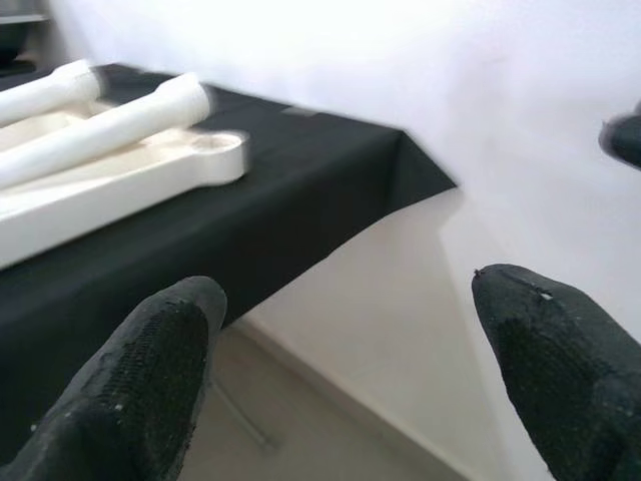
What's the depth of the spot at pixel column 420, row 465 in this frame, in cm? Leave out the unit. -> 88.0
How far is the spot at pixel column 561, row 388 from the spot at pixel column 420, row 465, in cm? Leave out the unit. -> 95.1
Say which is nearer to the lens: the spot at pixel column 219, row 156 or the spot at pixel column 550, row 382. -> spot at pixel column 550, row 382
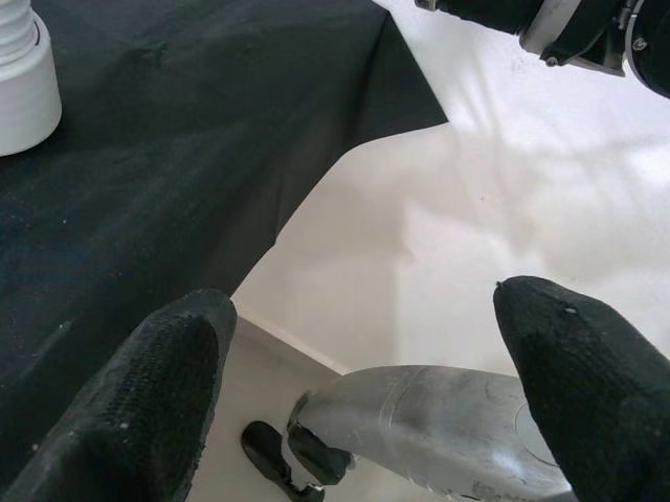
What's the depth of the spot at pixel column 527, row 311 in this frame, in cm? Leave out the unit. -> 8.8
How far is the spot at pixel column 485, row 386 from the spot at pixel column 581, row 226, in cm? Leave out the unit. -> 22.9
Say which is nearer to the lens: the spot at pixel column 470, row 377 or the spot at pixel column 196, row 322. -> spot at pixel column 196, row 322
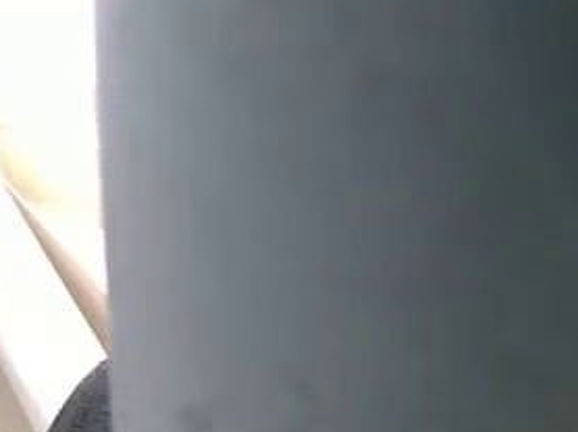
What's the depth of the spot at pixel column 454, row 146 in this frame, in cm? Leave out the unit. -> 4.8
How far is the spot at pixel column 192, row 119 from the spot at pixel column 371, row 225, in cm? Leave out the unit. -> 1.3
